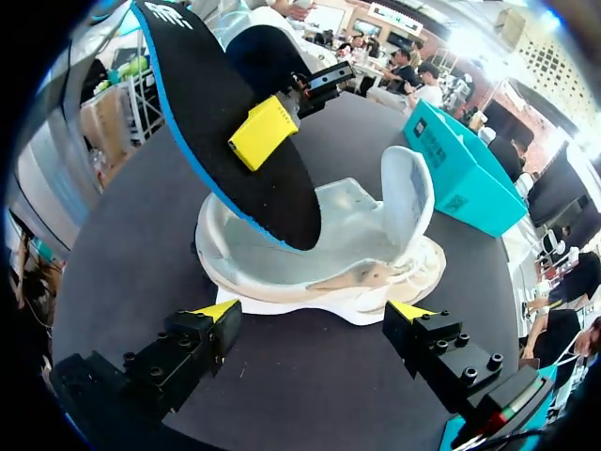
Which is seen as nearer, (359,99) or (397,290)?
(397,290)

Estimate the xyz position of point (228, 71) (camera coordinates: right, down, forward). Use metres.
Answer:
(-0.054, -0.101, 0.086)

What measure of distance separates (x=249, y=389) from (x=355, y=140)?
492mm

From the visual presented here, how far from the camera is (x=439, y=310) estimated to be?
239 mm

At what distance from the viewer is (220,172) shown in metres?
0.073

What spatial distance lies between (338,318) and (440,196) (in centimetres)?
32.0

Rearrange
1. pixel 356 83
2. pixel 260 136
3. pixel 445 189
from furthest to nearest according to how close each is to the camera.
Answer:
pixel 356 83 → pixel 445 189 → pixel 260 136

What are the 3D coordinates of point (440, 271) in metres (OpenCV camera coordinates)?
(0.160, 0.050, 0.209)

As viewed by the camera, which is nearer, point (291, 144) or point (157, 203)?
point (291, 144)

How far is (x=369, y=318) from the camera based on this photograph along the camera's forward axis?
0.199 meters

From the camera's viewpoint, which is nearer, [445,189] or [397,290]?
[397,290]

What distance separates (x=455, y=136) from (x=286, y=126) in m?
0.399

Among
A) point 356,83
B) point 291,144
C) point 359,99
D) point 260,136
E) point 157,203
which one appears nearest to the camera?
point 260,136

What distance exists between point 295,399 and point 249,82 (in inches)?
11.89

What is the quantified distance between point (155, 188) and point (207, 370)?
299 millimetres

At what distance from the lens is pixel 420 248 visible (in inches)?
6.54

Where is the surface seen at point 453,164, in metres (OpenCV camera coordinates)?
(0.281, -0.134, 0.312)

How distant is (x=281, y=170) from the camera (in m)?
0.123

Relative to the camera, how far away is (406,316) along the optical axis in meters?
0.083

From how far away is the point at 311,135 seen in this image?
38.8 centimetres

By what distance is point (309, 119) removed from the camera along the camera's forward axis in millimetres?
429

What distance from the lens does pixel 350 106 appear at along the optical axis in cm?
55.8

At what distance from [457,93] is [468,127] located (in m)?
1.050
